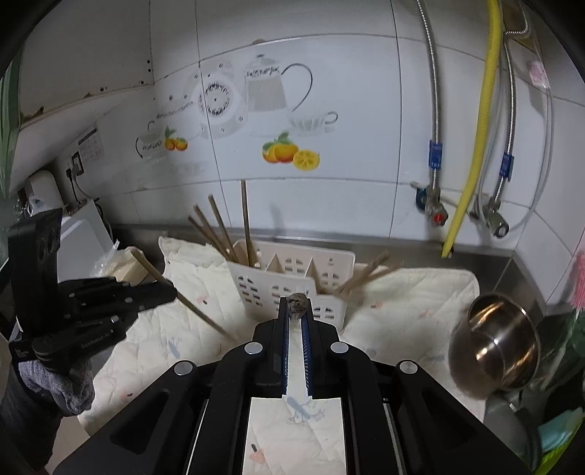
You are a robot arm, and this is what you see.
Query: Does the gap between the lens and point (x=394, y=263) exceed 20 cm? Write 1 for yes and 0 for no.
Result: 1
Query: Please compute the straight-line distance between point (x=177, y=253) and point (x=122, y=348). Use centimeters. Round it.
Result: Around 27 cm.
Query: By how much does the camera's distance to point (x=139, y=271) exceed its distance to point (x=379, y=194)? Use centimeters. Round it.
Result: Around 17 cm.
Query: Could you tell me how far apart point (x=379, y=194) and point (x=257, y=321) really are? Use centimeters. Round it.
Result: Around 32 cm.
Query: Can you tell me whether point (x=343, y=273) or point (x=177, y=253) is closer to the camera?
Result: Point (x=343, y=273).
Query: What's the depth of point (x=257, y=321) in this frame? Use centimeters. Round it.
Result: Around 41 cm.
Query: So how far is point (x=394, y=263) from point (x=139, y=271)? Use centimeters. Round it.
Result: Around 64 cm.
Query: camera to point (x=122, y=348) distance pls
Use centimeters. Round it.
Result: Around 35 cm.
